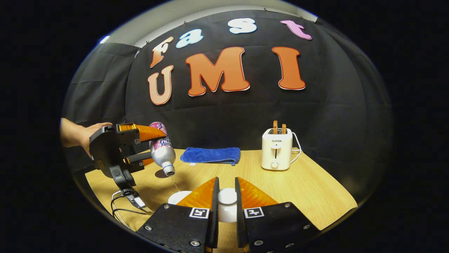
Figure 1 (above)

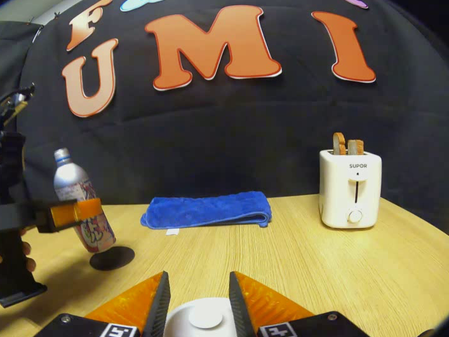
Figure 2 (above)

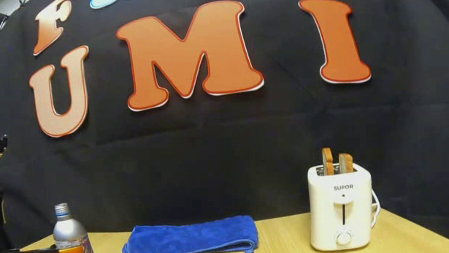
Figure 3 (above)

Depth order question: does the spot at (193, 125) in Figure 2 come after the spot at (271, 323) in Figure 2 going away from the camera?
yes
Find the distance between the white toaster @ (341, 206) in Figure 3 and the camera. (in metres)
The distance between the camera and the white toaster @ (341, 206) in Figure 3 comes out to 0.349 m.
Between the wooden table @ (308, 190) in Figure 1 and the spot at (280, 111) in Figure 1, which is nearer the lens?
In the comparison between the spot at (280, 111) in Figure 1 and the wooden table @ (308, 190) in Figure 1, the closer to the camera is the wooden table @ (308, 190) in Figure 1.
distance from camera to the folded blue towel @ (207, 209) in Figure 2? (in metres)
The folded blue towel @ (207, 209) in Figure 2 has a depth from the camera of 0.514 m.
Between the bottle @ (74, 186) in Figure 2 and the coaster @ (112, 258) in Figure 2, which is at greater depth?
Comparing how far the bottle @ (74, 186) in Figure 2 and the coaster @ (112, 258) in Figure 2 are from the camera, the farther is the coaster.
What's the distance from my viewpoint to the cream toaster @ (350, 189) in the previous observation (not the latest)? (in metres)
Relative to the camera, the cream toaster @ (350, 189) in the previous observation (not the latest) sits at a depth of 0.328 m.
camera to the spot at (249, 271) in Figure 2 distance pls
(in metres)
The distance between the lens and the spot at (249, 271) in Figure 2 is 0.276 m.
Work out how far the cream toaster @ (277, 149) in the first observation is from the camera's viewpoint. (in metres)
Looking through the camera, the cream toaster @ (277, 149) in the first observation is about 0.371 m away.
